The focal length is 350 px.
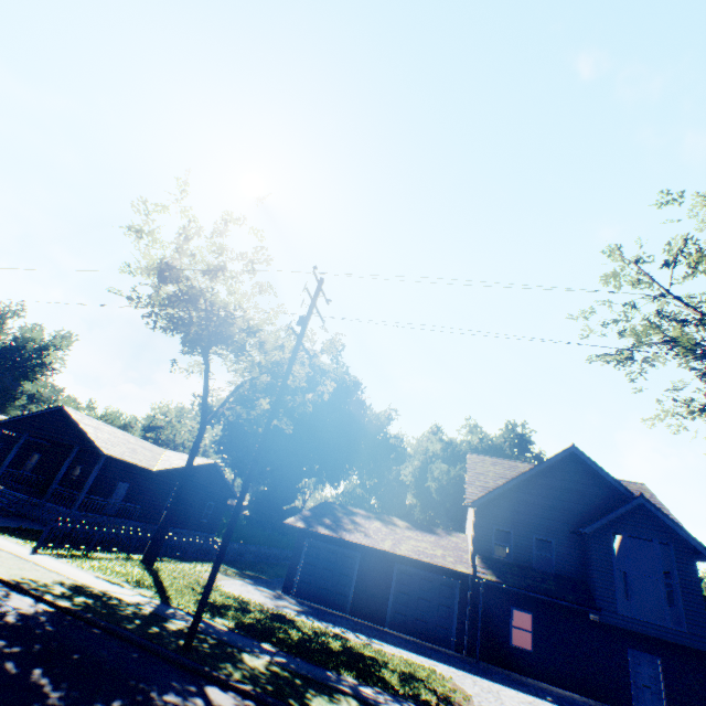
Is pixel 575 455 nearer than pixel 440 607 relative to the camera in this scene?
No

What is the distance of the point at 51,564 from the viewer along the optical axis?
12.8 m

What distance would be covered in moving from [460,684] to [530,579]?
23.6 ft

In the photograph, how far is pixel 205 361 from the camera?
2277 centimetres

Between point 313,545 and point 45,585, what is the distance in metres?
13.6

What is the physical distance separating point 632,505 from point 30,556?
26.0 metres

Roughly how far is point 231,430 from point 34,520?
2258 centimetres

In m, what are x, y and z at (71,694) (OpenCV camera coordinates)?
(-4.74, 5.75, 5.94)

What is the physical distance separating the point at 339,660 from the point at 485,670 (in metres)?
8.58

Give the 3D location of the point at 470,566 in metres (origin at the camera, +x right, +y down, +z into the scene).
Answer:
(6.18, 11.22, 18.56)

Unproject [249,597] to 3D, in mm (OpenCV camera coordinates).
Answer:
(-4899, 11605, 16766)

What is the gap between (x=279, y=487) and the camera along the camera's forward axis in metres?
46.6

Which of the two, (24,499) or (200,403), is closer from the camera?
(24,499)

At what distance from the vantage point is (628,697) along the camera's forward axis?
15297 millimetres

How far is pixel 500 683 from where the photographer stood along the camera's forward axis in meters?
14.0

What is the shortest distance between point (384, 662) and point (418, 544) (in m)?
8.82

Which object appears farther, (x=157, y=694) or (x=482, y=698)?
(x=482, y=698)

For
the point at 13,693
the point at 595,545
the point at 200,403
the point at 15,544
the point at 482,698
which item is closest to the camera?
the point at 13,693

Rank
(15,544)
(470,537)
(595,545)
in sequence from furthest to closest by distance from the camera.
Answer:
(470,537), (595,545), (15,544)

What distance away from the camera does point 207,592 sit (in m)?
9.17

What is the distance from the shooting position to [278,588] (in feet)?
69.5

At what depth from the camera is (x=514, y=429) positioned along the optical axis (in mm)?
63844

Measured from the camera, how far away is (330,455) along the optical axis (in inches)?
2040
